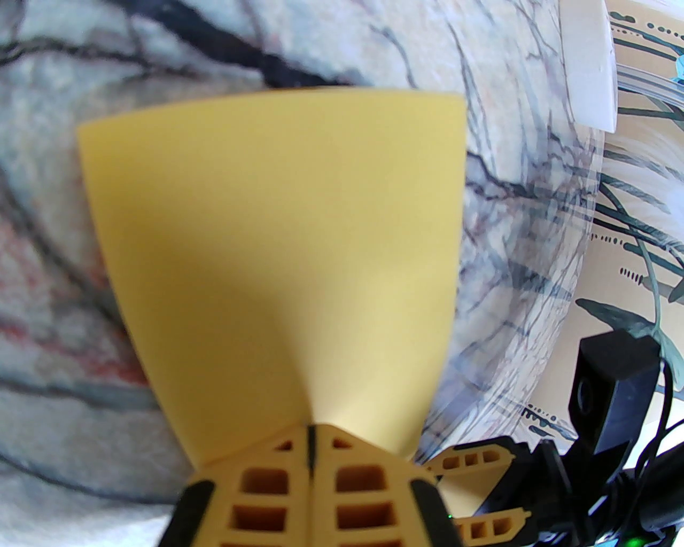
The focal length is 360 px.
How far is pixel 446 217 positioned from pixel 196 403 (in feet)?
0.269

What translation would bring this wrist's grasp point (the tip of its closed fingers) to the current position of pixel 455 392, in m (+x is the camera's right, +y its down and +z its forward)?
(0.083, 0.023, 0.077)

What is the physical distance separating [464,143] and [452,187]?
14mm

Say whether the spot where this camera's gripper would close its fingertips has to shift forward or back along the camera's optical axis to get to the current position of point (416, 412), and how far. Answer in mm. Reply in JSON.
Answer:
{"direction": "forward", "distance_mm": 44}

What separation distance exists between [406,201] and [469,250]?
0.049m

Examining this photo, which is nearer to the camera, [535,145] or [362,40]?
[362,40]

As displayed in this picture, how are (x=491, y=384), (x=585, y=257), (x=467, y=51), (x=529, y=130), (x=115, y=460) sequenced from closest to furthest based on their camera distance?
1. (x=115, y=460)
2. (x=467, y=51)
3. (x=529, y=130)
4. (x=491, y=384)
5. (x=585, y=257)

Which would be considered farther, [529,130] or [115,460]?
[529,130]

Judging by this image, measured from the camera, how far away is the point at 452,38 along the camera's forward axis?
0.256ft

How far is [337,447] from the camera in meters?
0.077

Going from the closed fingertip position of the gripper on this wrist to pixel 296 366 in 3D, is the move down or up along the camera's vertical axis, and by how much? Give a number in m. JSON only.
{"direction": "up", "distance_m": 0.023}

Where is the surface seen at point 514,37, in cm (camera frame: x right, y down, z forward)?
(8.3, -9.1, 10.1)

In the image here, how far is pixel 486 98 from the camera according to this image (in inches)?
3.83

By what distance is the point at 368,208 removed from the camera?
0.076 m

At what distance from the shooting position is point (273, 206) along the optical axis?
0.061 m

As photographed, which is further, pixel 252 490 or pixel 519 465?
pixel 519 465

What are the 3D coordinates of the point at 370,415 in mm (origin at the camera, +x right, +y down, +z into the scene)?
(20, 51, 110)

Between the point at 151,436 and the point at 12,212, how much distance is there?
50 mm

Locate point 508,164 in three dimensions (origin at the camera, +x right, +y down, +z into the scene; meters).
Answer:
(0.080, -0.039, 0.122)

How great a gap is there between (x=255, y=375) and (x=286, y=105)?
0.173ft

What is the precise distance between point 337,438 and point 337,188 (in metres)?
0.058

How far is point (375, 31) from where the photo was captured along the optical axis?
2.45 inches

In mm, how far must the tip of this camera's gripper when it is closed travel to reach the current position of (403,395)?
48

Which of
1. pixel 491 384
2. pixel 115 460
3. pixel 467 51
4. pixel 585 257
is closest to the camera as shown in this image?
pixel 115 460

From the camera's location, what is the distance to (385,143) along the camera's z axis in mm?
73

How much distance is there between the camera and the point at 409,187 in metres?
0.083

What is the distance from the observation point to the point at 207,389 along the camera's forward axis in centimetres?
6.4
